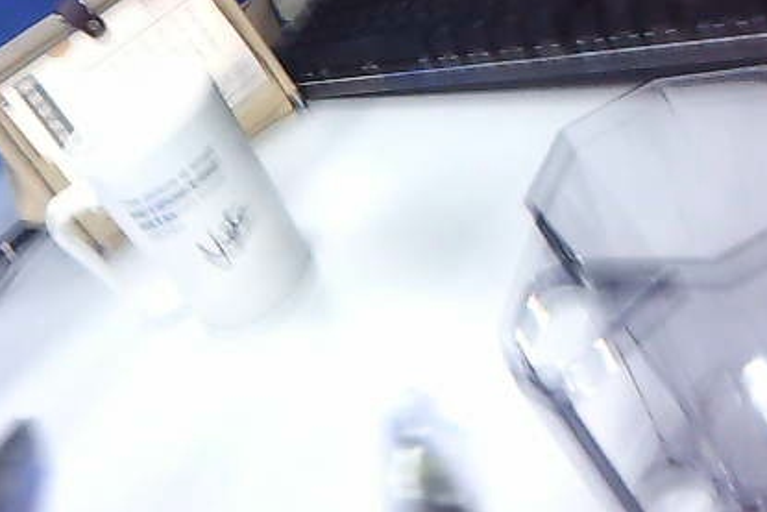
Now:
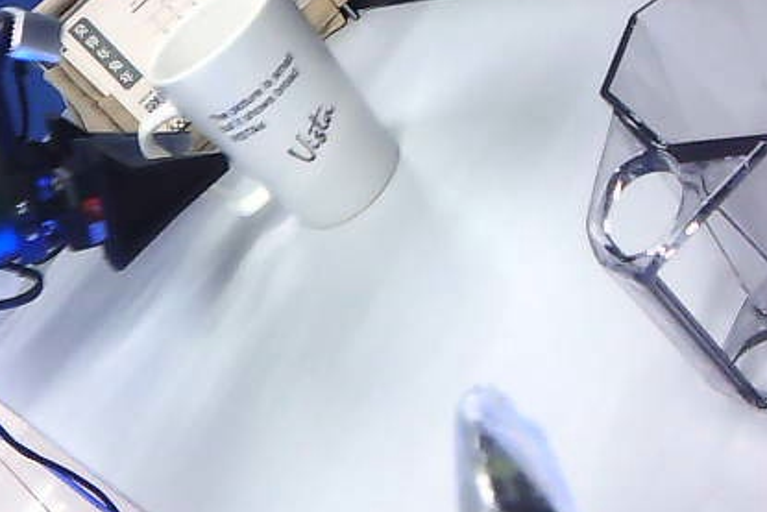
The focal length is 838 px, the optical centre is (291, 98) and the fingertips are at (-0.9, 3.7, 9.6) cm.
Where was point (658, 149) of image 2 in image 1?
[573, 262]
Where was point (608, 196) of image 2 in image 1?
[522, 305]
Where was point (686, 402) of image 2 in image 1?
out of view
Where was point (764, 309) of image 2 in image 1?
[677, 460]
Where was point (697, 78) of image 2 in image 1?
[616, 198]
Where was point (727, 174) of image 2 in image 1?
[636, 292]
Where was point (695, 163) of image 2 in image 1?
[607, 279]
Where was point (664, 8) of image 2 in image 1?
[591, 127]
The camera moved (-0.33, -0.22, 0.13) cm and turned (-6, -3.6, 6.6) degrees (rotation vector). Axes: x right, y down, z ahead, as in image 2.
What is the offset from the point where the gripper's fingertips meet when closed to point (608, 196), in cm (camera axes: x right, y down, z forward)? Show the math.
In image 1: (522, 305)
Lens distortion: small
Corrected for the turn = (522, 305) rotated by (6, 3.6, -6.6) degrees = (592, 187)
Disparity in x = 592 - 608 = -16 px
Pixels from centre = 592 - 291 = 301 px
Depth = (focal length × move right - pixels from centre × move ahead) / disparity = (838 × (-0.33) - 301 × 0.13) / (-16) = (-276.54 - 39.13) / (-16) = -315.67 / (-16) = 19.7 cm
Right of the camera = (x - centre x) × depth / focal length = (608 - 291) × 19.7 / 838 = 7.5 cm
Down from the camera = (y - centre y) × depth / focal length = (196 - 98) × 19.7 / 838 = 2.3 cm
From the fingertips = (right, down, depth) - fingertips = (7.5, 2.3, 19.7) - (-0.9, 3.7, 9.6) = (8.4, -1.4, 10.1) cm
Would the fingertips close on that exact spot? no
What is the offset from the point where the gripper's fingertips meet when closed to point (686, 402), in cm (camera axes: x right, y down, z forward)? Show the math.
In image 1: out of view, so can't triangulate
Estimated depth ≈ 26.0 cm
Right of the camera = (x - centre x) × depth / focal length = (686 - 291) × 26.0 / 838 = 12.3 cm
Down from the camera = (y - centre y) × depth / focal length = (402 - 98) × 26.0 / 838 = 9.4 cm
From the fingertips = (right, down, depth) - fingertips = (12.3, 9.4, 26.0) - (-0.9, 3.7, 9.6) = (13.2, 5.7, 16.4) cm
Would the fingertips close on that exact spot? no
